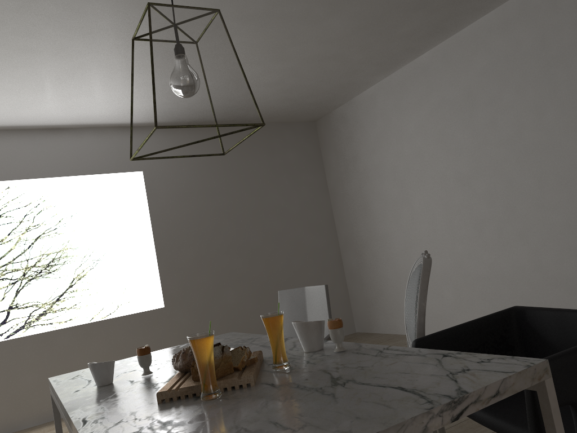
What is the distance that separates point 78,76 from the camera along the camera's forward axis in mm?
3386

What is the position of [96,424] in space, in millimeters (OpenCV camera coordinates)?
(-469, 509, 1222)

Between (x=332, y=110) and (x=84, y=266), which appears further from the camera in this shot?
(x=332, y=110)

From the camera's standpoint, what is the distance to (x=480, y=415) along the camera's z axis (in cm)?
151

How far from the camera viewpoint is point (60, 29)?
2766mm

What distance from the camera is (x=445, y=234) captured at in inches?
165

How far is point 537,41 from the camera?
10.9ft

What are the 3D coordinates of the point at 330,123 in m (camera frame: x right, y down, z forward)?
(0.45, -1.01, 5.40)

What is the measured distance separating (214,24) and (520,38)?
109 inches

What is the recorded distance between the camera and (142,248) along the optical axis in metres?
4.89

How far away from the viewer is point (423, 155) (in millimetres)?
4296

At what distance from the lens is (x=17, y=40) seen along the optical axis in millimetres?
2794

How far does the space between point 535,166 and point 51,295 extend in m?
4.07

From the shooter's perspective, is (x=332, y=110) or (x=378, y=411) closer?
(x=378, y=411)

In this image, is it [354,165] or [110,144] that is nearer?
[110,144]

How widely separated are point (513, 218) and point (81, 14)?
10.1ft

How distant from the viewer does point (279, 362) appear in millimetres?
1441

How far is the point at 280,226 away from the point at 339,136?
1.15 m

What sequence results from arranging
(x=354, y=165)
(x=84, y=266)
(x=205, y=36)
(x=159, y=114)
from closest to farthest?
(x=159, y=114) → (x=205, y=36) → (x=84, y=266) → (x=354, y=165)

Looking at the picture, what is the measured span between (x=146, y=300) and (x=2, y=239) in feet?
4.45

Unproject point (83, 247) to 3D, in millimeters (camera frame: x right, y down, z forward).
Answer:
(-1901, 285, 4637)

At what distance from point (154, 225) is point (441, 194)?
255 centimetres

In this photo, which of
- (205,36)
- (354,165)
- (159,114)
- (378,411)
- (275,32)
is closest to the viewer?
(378,411)
